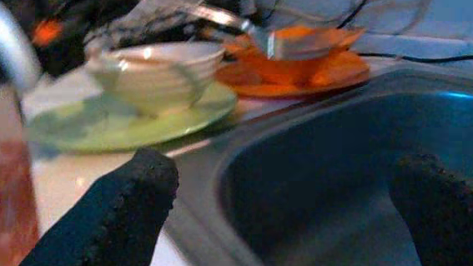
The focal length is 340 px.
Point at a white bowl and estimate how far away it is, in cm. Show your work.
Pixel: (160, 88)
Endpoints: (102, 86), (214, 72)
Apparent size = sqrt((214 - 102)^2 + (86 - 72)^2) = 113 px
Physical size ≈ 12.1 cm
Depth = focal length * physical size / apparent size = 340 * 12.1 / 113 = 36.4 cm
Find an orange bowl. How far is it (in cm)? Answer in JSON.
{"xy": [275, 72], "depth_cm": 46.1}
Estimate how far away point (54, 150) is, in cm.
34.9
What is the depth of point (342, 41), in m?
0.431
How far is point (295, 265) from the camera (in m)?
0.388
